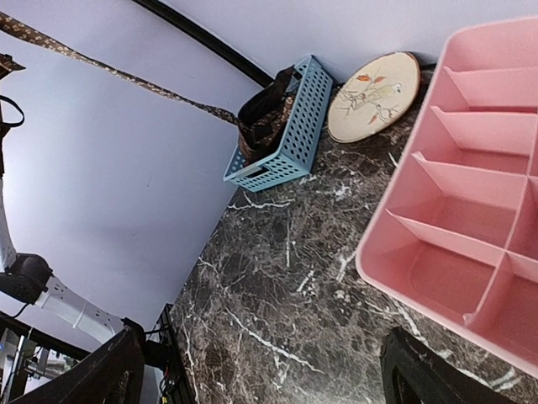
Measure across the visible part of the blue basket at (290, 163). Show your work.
Real size ≈ 31.9 cm
Opposite edges: (250, 190), (331, 78)
Size in pixels = √((331 - 250)² + (190 - 78)²) = 138 px
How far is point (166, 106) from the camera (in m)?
0.716
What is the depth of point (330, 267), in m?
0.371
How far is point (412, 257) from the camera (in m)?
0.263
